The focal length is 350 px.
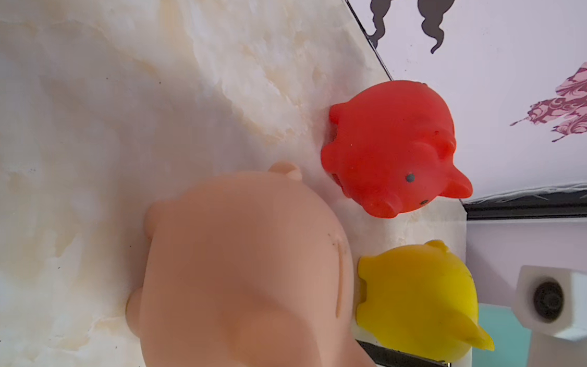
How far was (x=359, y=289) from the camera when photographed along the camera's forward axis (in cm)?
39.8

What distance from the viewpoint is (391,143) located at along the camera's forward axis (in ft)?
1.026

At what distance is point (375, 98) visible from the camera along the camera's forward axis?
34.2cm

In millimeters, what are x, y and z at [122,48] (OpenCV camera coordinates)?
(-95, -70, 184)

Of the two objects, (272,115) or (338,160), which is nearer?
(272,115)

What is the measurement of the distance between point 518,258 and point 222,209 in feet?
2.967

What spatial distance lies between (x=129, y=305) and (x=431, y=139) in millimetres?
253

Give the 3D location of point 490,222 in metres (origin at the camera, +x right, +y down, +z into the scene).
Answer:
(0.451, 0.093, 0.932)

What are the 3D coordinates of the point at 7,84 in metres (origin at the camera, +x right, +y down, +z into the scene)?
(-0.124, -0.041, 0.134)

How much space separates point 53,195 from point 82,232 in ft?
0.069

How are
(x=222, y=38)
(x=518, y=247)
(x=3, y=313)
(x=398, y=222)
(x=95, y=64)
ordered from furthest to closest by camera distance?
(x=518, y=247) > (x=398, y=222) > (x=222, y=38) > (x=95, y=64) > (x=3, y=313)

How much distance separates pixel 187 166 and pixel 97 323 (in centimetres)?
10.1

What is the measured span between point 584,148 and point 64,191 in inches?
33.59

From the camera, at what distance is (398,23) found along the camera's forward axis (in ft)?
1.689

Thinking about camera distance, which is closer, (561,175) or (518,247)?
(561,175)

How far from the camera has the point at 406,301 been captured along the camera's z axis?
1.178 ft

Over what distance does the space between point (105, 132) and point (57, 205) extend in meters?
0.044

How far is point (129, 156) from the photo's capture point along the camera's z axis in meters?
0.180

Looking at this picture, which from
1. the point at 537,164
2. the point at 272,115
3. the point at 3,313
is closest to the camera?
the point at 3,313

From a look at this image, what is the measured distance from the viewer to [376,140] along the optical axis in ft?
1.046

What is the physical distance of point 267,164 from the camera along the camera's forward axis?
285 millimetres

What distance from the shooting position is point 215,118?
0.787 ft
